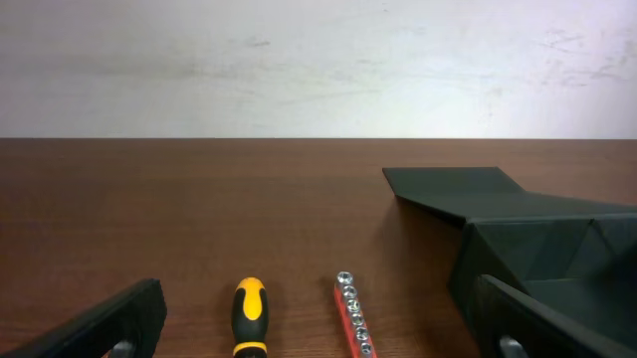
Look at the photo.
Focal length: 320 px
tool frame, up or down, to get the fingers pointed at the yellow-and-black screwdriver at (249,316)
It's down.

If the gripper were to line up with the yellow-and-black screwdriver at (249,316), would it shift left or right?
left

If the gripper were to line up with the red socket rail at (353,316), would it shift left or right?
right

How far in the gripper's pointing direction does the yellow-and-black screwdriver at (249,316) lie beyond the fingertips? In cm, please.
It's 10.9 cm.

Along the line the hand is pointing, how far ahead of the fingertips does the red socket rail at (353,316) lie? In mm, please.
That'd be 118 mm.

